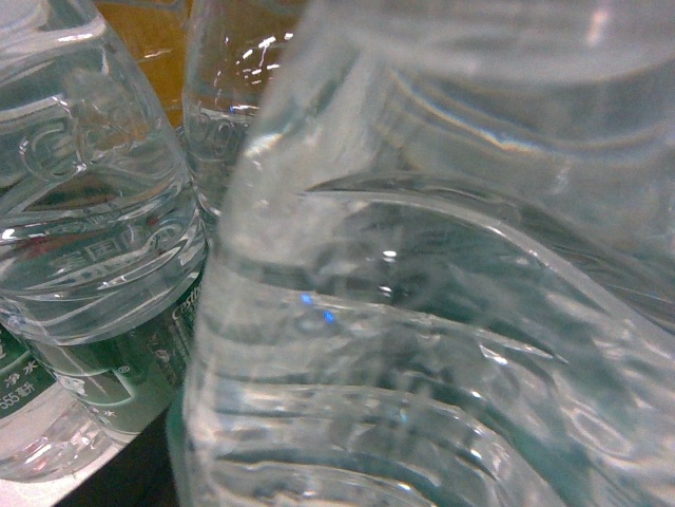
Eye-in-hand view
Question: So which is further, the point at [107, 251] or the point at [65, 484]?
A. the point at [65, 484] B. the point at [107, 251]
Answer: A.

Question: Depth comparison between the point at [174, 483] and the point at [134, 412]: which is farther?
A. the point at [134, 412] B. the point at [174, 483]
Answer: A.

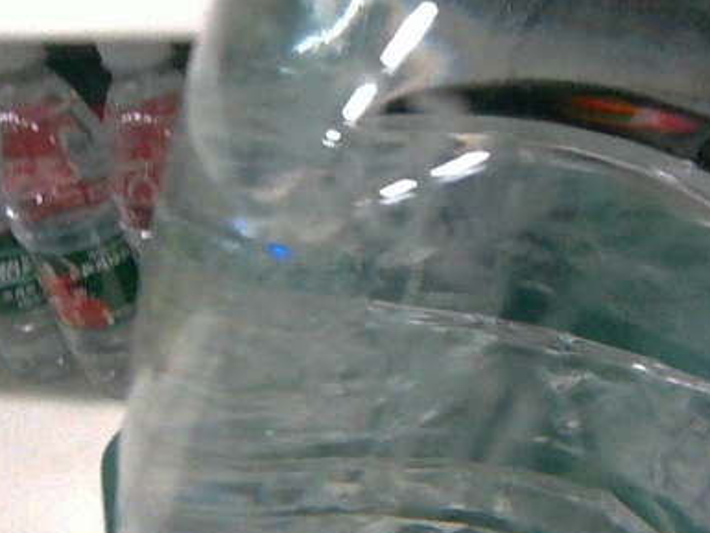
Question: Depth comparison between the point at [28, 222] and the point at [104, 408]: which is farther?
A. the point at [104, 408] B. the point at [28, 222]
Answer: A.

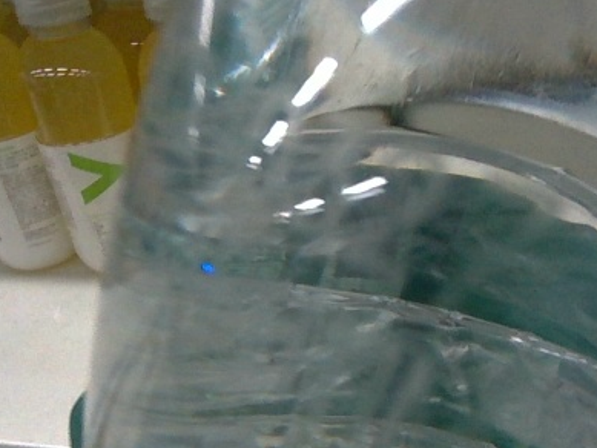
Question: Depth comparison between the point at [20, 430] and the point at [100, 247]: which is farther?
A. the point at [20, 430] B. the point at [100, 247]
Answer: B.

